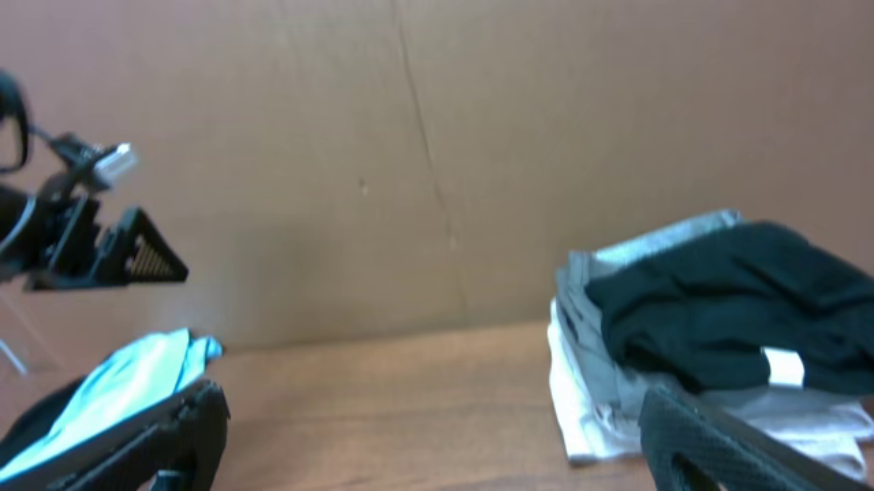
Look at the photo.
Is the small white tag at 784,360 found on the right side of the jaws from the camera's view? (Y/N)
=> Y
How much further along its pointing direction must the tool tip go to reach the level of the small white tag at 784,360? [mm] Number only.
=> 239
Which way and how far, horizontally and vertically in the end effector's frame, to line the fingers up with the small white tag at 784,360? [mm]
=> 308 right / 183 down
